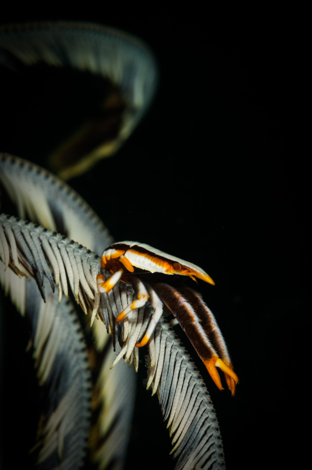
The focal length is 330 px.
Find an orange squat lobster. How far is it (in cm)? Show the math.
Pixel: (172, 299)
Endpoints: (113, 244), (237, 382)
Size in the image = √((237 − 113)² + (382 − 244)²) = 186 px
True size ≈ 2.2 cm
Depth = focal length × true size / size in the image = 330 × 2.2 / 186 = 3.9 cm
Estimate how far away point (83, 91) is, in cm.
5.4
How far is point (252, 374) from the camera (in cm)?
5.4
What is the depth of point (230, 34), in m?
0.05
